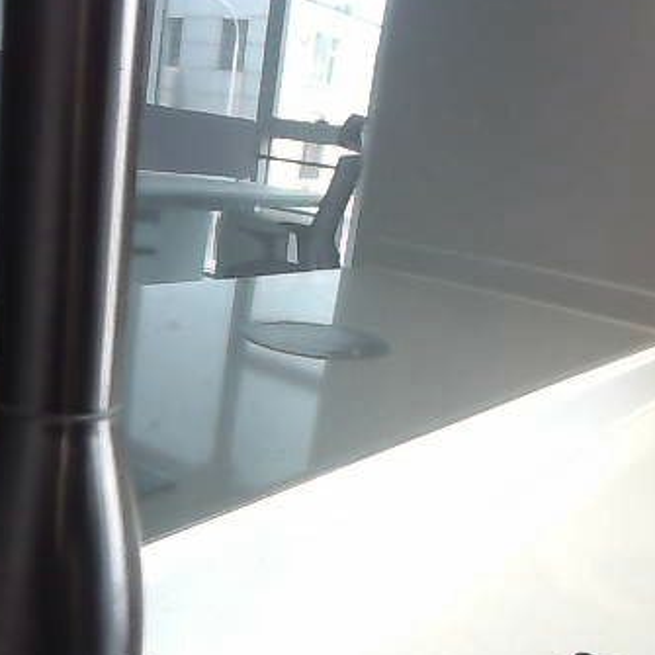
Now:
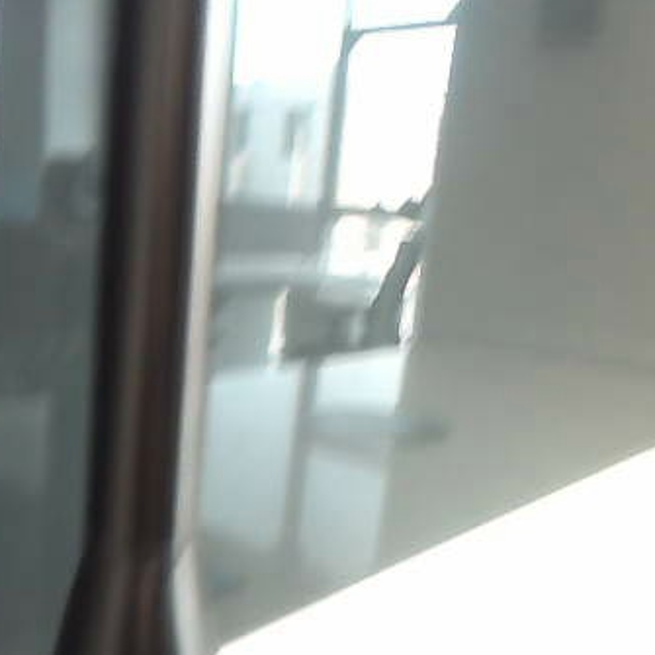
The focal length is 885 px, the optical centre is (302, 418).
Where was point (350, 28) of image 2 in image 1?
out of view
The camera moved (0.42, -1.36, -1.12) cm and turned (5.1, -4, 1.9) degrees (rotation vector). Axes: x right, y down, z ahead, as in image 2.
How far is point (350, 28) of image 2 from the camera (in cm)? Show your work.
Same point in image 1: out of view, so can't triangulate
Estimated depth ≈ 33.6 cm
